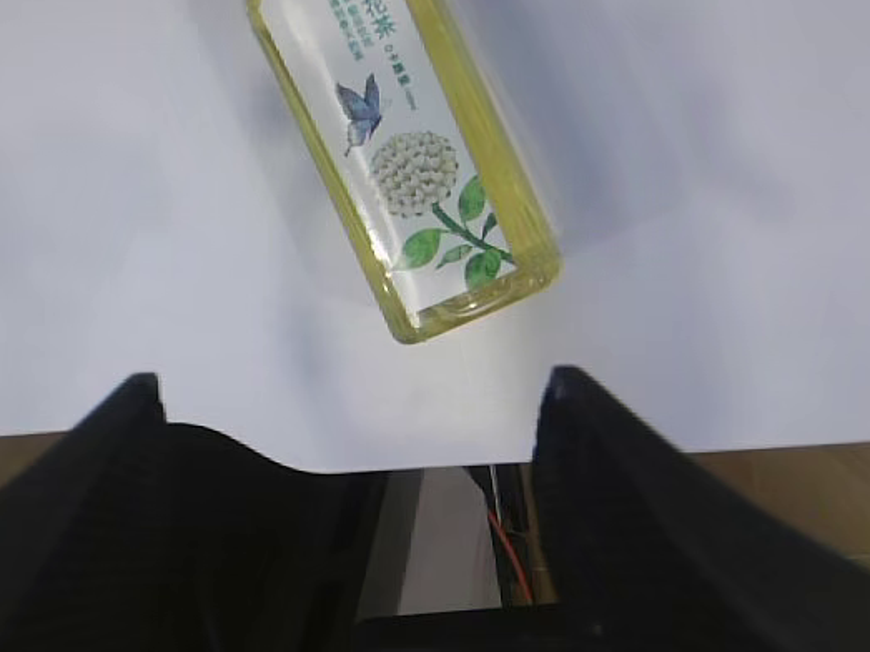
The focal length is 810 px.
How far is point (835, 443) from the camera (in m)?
0.286
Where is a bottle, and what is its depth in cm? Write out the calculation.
Pixel: (391, 102)
Opposite edges: (294, 110), (460, 35)
Size in pixels = √((460 - 294)² + (110 - 35)²) = 182 px
Real size ≈ 5.7 cm
Distance = focal length · real size / size in pixels = 810 · 5.7 / 182 = 25.4 cm
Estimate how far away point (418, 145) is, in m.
0.244
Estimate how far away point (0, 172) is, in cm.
33.6
